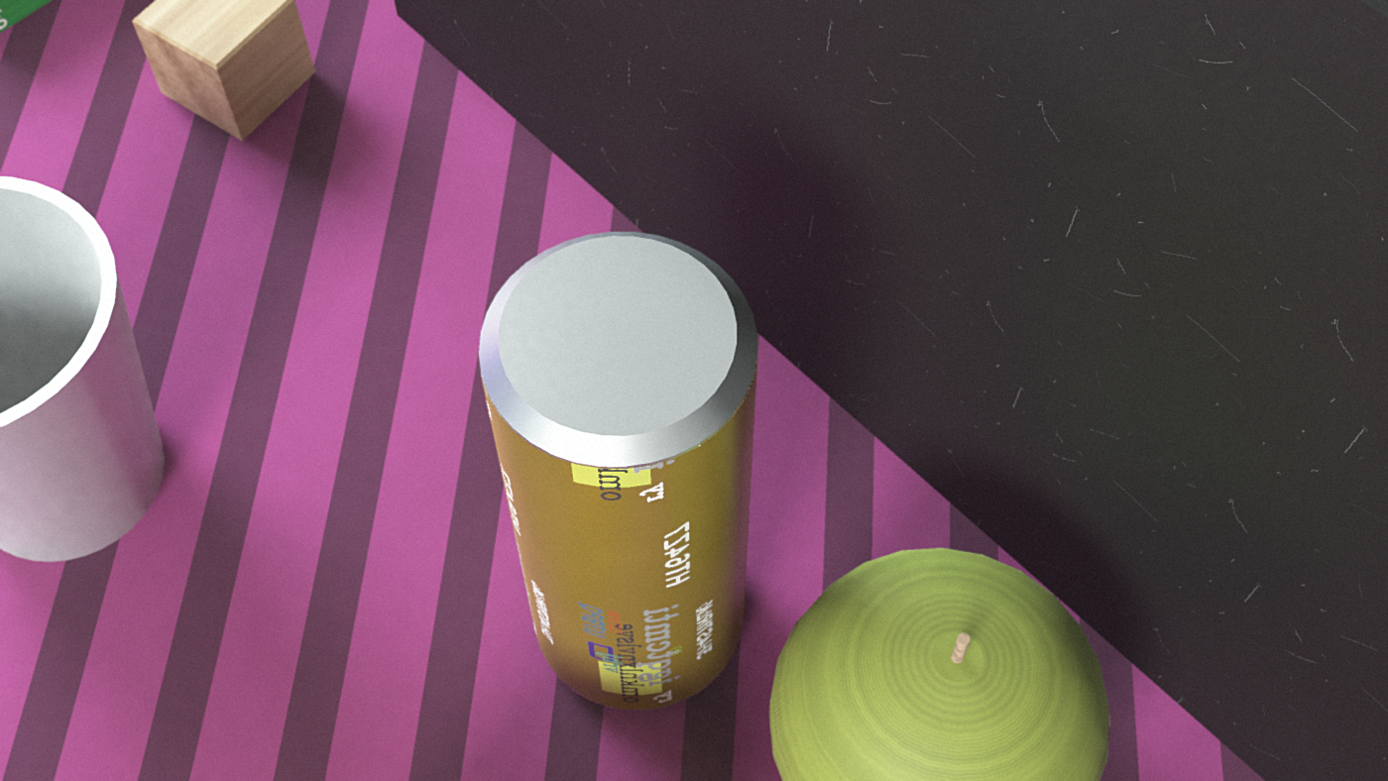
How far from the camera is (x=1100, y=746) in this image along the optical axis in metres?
0.364

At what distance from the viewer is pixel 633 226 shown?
49.8cm

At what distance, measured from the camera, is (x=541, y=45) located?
47.1cm

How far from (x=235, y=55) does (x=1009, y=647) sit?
284 mm

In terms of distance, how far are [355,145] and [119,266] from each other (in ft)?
0.255

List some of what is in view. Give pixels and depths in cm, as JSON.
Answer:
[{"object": "cube", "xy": [226, 56], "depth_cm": 48.9}]

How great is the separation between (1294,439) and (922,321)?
104 mm

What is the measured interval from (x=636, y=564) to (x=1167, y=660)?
14.7cm

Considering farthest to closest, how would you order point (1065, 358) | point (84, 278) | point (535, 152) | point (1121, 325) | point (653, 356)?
point (535, 152) → point (84, 278) → point (1065, 358) → point (1121, 325) → point (653, 356)

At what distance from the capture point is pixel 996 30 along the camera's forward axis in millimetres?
314

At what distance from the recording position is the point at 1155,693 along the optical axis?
1.389 feet

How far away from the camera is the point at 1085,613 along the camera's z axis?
1.411ft

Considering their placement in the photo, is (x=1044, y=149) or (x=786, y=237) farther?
(x=786, y=237)

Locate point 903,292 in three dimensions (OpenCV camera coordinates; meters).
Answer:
(0.050, -0.023, 0.401)

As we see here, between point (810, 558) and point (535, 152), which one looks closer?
point (810, 558)

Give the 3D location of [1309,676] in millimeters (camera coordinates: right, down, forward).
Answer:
(133, 62, 368)

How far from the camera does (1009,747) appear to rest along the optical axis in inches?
13.72

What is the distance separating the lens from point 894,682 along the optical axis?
0.353 meters
